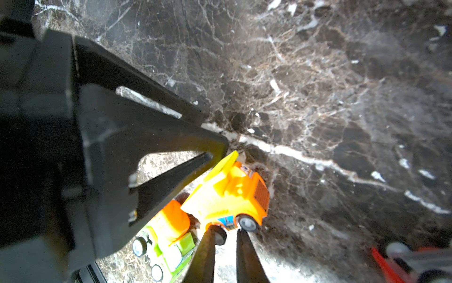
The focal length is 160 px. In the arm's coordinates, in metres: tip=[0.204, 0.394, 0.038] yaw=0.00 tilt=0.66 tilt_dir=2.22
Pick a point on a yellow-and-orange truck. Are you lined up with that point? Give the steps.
Yellow-and-orange truck: pixel (229, 193)
Where the gripper would land, going straight down: (224, 236)
Gap right in the picture ≈ 0.006 m
Gap up in the picture ≈ 0.026 m
Picture right, in the arm's axes = (cos(yaw), sin(yaw)) = (cos(0.00), sin(0.00)) = (1.000, 0.000)
Picture up, in the arm's axes = (-sin(yaw), cos(yaw)) = (0.000, 1.000)
Move = gap right × picture right + gap up × picture up = 0.006 × (1.000, 0.000) + 0.026 × (0.000, 1.000) = (0.006, 0.026) m
Goal = tip + move = (0.204, 0.394) + (0.006, 0.026) = (0.210, 0.420) m
Distance to move = √(0.006² + 0.026²) = 0.027 m
Lined up (within 0.02 m)? 0.027 ≥ 0.02, so no
